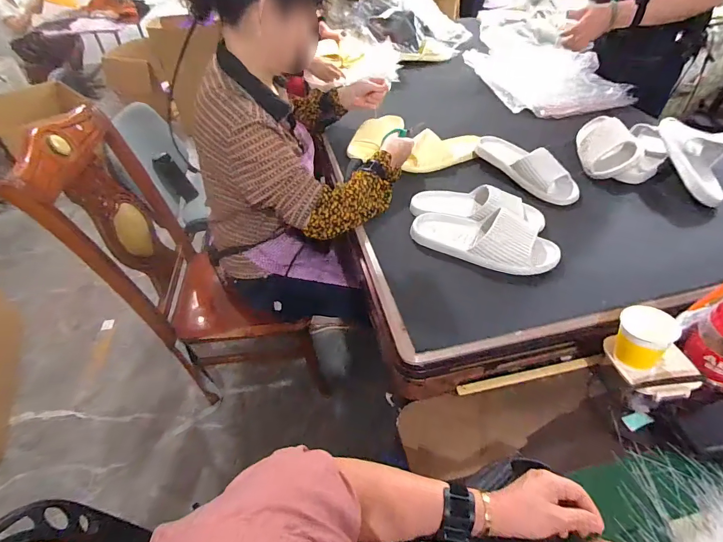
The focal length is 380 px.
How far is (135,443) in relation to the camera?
1.249m

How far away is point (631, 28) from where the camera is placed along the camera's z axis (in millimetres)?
1076

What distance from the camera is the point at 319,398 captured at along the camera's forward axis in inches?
54.23

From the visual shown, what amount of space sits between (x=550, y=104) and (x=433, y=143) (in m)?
0.488

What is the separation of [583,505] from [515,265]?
0.365 meters

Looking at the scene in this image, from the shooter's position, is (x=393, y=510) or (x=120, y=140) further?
(x=120, y=140)

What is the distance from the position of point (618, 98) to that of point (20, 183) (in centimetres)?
151.3

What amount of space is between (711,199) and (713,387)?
41.4 centimetres

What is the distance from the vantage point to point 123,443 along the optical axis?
1.243 metres

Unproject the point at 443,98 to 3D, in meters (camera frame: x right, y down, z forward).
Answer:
(0.265, -0.556, 1.225)

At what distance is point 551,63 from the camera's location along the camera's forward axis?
131.0 cm

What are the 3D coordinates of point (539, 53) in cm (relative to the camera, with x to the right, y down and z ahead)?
(63.1, -77.0, 134.3)

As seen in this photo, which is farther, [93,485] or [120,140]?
[93,485]

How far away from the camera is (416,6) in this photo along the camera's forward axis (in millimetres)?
1612

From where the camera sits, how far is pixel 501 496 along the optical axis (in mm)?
445

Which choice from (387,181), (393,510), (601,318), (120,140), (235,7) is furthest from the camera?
(120,140)

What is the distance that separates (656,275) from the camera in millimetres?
686

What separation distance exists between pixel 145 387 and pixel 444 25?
192.2cm

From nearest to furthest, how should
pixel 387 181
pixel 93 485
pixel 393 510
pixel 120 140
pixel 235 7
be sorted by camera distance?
1. pixel 393 510
2. pixel 235 7
3. pixel 387 181
4. pixel 120 140
5. pixel 93 485

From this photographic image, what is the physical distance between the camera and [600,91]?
3.820 ft

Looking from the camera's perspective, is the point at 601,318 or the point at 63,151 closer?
the point at 601,318

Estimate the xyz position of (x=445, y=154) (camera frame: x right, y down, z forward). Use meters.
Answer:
(0.209, -0.291, 0.950)

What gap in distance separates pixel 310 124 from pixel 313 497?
1.003 metres
